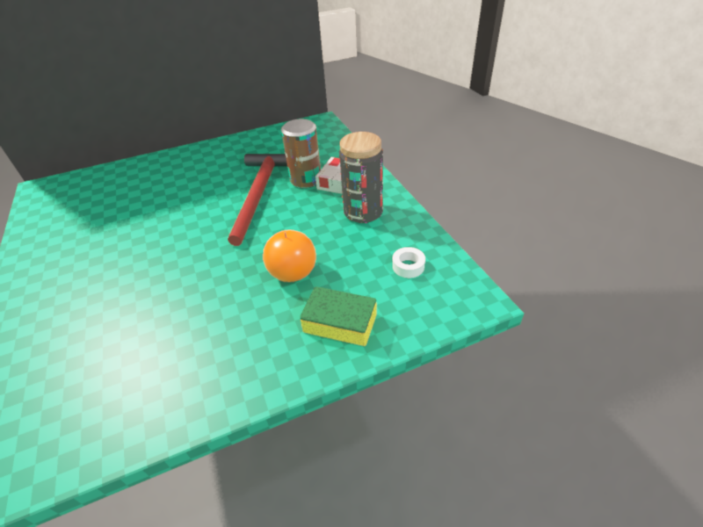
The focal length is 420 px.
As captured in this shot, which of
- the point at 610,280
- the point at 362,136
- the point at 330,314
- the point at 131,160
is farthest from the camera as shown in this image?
the point at 610,280

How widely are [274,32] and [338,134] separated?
287mm

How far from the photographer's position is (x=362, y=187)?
71.8 cm

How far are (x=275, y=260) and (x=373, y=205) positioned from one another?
0.708 ft

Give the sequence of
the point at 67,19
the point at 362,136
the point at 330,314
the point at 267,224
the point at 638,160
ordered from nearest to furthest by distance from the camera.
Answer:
the point at 330,314
the point at 362,136
the point at 267,224
the point at 67,19
the point at 638,160

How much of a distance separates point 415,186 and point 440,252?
168.6cm

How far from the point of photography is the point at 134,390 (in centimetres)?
55.2

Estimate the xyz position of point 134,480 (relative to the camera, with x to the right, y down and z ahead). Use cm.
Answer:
(-25.0, 25.0, 48.7)

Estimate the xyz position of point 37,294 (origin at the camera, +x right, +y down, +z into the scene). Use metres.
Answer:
(-0.510, 0.051, 0.687)

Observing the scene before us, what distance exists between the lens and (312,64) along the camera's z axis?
3.613 ft

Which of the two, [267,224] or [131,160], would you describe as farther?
[131,160]

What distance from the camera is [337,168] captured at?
863mm

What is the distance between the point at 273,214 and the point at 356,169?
0.205 m

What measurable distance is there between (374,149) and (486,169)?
1929 mm

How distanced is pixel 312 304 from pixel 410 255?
0.194 m

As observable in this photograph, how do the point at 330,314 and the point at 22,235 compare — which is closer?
the point at 330,314

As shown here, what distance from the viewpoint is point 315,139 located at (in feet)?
2.667

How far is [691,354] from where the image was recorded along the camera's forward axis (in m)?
1.499

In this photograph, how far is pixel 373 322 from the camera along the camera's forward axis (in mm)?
605

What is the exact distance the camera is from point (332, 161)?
884mm

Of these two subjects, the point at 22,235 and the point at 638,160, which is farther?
the point at 638,160

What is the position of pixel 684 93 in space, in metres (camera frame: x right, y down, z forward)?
(1.767, -0.901, 2.245)

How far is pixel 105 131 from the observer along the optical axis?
1007 millimetres
